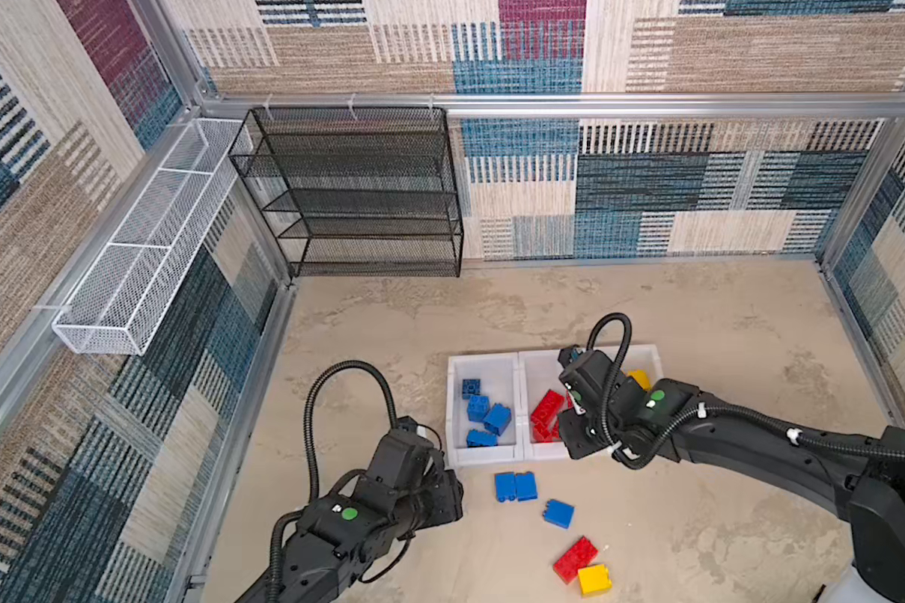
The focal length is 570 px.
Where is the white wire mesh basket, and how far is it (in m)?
(131, 285), 0.738 m
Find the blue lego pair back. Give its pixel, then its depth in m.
(516, 488), 0.897 m
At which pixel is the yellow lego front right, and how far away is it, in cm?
(595, 578), 80.6 cm
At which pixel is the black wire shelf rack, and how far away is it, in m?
(345, 191), 1.114 m
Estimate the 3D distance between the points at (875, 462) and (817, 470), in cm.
5.2
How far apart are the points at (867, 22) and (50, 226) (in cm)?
116.1
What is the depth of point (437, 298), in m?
1.172
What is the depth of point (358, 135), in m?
1.023
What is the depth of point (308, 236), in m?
1.167
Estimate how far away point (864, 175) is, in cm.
107.3
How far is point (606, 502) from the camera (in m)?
0.894
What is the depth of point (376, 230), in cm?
118.5
